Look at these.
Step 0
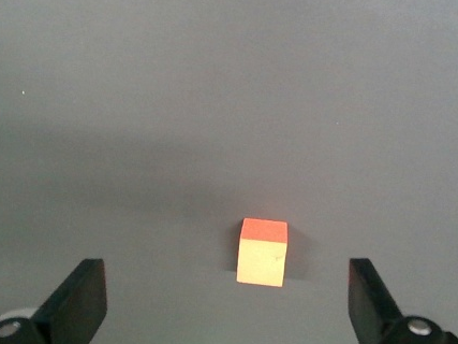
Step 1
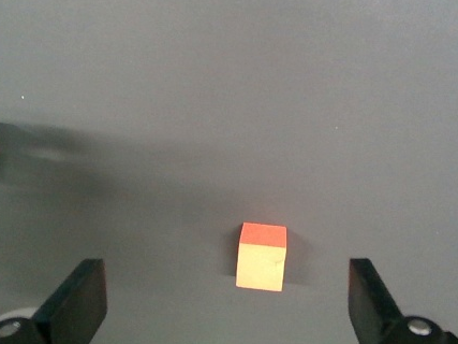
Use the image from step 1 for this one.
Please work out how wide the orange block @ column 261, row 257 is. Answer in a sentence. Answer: The orange block @ column 261, row 257 is approximately 62 mm in width.
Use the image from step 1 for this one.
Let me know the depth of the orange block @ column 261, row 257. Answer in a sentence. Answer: The photo places the orange block @ column 261, row 257 at a depth of 530 mm.
